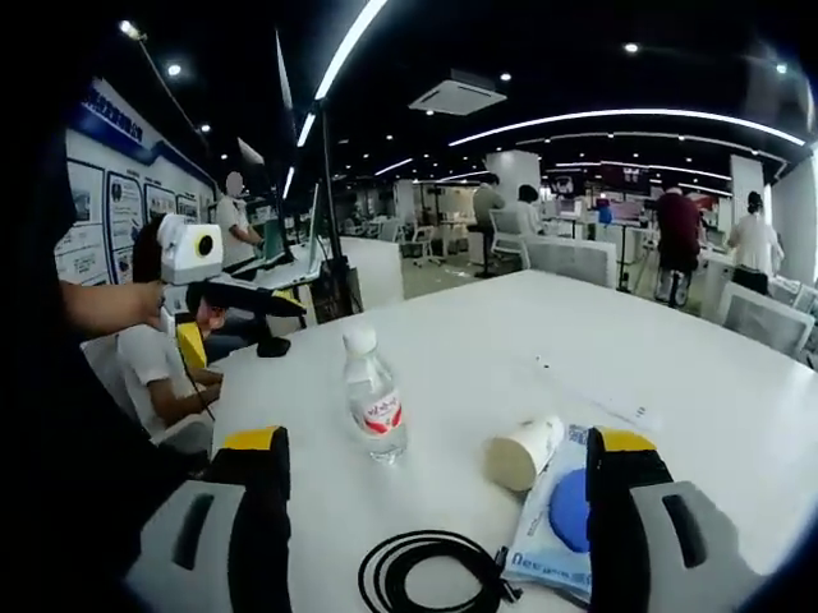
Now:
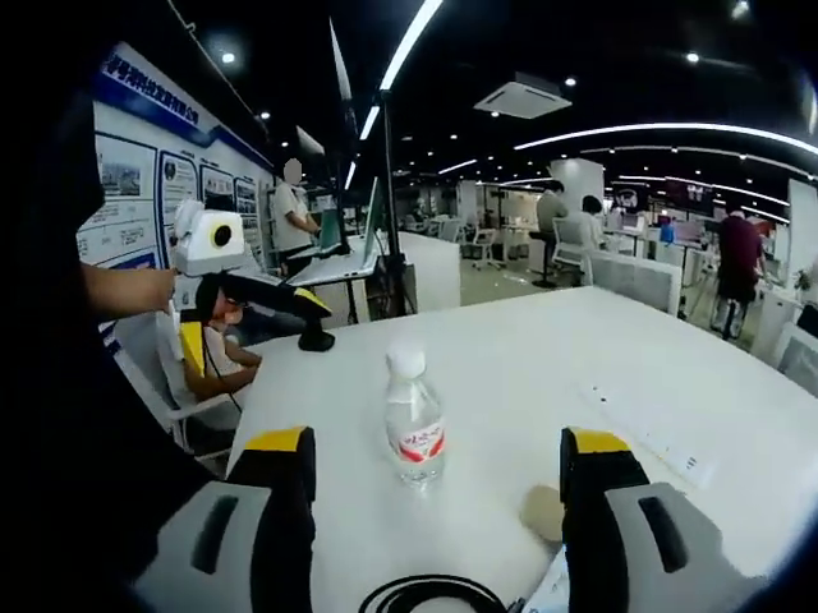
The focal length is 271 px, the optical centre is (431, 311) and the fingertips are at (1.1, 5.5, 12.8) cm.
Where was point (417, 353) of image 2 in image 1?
[369, 330]
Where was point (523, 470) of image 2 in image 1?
[481, 431]
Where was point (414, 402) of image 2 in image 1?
[372, 380]
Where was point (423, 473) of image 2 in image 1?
[390, 445]
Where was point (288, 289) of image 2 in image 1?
[265, 292]
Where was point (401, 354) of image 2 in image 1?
[356, 332]
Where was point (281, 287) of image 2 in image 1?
[260, 291]
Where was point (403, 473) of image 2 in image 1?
[371, 450]
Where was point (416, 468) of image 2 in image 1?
[382, 441]
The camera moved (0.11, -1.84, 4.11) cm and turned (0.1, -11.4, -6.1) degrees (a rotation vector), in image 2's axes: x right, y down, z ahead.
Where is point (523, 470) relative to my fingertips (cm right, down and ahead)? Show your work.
Same point in image 1: (481, 431)
Lens distortion: too large to triangulate
Estimated depth: about 28.1 cm
Right of the camera: about 11.4 cm
Down from the camera: about 19.9 cm
From the fingertips = (right, down, depth) - fingertips = (11.4, 19.9, 28.1) - (1.1, 5.5, 12.8) = (10.3, 14.4, 15.3) cm
Would the fingertips close on that exact spot? no
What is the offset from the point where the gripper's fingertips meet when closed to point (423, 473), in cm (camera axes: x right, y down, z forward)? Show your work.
Same point in image 1: (390, 445)
Lens distortion: too large to triangulate
Estimated depth: about 24.8 cm
Right of the camera: about -0.9 cm
Down from the camera: about 17.1 cm
From the fingertips = (right, down, depth) - fingertips = (-0.9, 17.1, 24.8) - (1.1, 5.5, 12.8) = (-2.0, 11.6, 12.0) cm
Would the fingertips close on that exact spot? no
